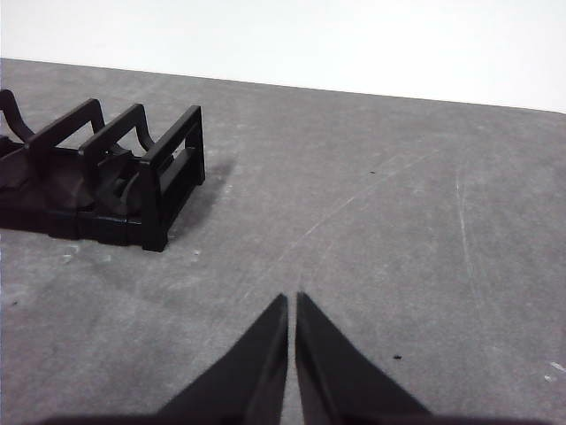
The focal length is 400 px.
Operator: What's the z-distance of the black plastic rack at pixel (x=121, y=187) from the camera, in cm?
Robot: 36.9 cm or so.
